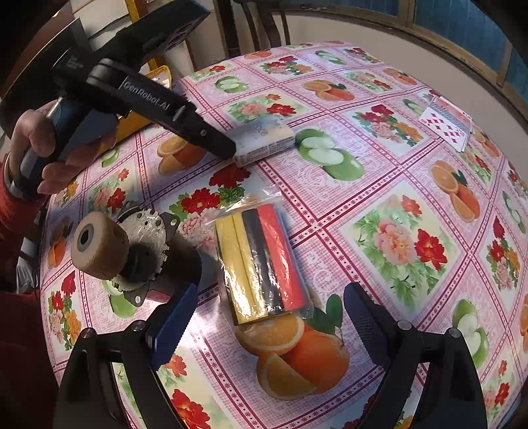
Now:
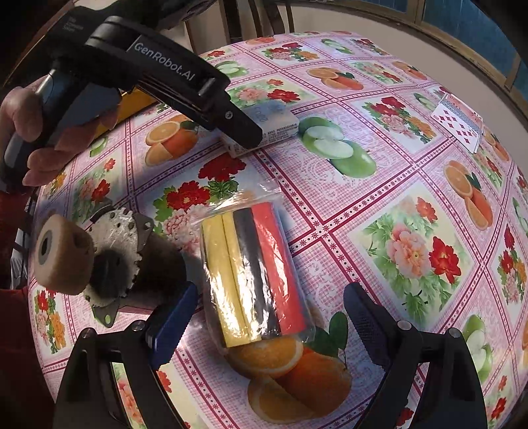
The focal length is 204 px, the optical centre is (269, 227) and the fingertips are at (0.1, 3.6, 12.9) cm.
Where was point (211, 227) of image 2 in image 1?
[223, 225]
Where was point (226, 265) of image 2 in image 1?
[237, 255]
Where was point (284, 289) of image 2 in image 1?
[286, 273]
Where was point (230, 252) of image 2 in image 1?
[240, 244]
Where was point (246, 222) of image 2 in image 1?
[252, 220]
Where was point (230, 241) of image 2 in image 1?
[240, 236]
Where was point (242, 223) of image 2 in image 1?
[249, 221]
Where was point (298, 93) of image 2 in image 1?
[294, 107]
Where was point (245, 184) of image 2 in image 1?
[251, 190]
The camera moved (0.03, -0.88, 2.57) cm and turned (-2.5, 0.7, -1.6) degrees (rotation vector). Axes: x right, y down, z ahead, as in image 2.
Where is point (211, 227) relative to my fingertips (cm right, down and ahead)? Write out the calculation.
Same point in image 1: (223, 225)
Lens distortion: small
Corrected for the turn = (223, 225) rotated by (2.5, -0.7, 1.6) degrees = (221, 215)
Disparity in y = 215 - 227 = -12 px
Pixels from centre = 215 - 227 = -12 px
Depth = (focal length * move down - pixels from centre * move ahead) / disparity = (204 * (-0.88) - (-12) * 2.57) / (-12) = (-179.52 - (-30.84)) / (-12) = -148.68 / (-12) = 12.4 cm
Right of the camera ~ -3.7 cm
Down from the camera ~ 0.0 cm
Offset = (right, down, depth) - fingertips = (-3.7, 0.0, 12.4) - (0.1, 3.6, 12.9) = (-3.8, -3.6, -0.5) cm
If I closed now, would that point be between the fingertips? no
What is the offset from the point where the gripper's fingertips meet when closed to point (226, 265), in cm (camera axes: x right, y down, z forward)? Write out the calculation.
Same point in image 1: (237, 255)
Lens distortion: small
Corrected for the turn = (237, 255) rotated by (2.5, -0.7, 1.6) degrees = (234, 245)
Disparity in y = 245 - 265 = -20 px
Pixels from centre = 245 - 227 = 18 px
Depth = (focal length * move down - pixels from centre * move ahead) / disparity = (204 * (-0.88) - 18 * 2.57) / (-20) = (-179.52 - 46.26) / (-20) = -225.78 / (-20) = 11.3 cm
Right of the camera = (x - centre x) * depth / focal length = (226 - 269) * 11.3 / 204 = -2.4 cm
Down from the camera = (y - centre y) * depth / focal length = (265 - 227) * 11.3 / 204 = 2.1 cm
Offset = (right, down, depth) - fingertips = (-2.4, 2.1, 11.3) - (0.1, 3.6, 12.9) = (-2.5, -1.5, -1.6) cm
If I closed now, would that point be between the fingertips? no
